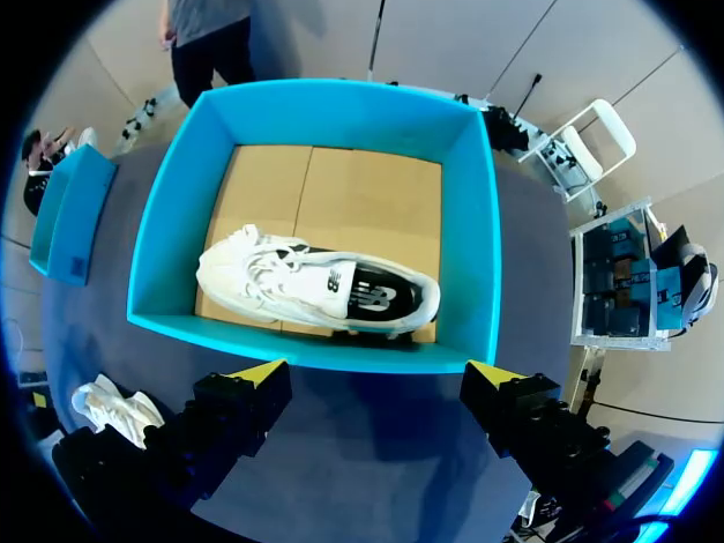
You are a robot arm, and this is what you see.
From the viewpoint of this photo, the spot at pixel (544, 395) is 2.3 inches away.
The spot at pixel (327, 72) lies at roughly 43.6 inches from the camera.
Judging by eye, the spot at pixel (430, 165) is 14.1 inches from the camera.
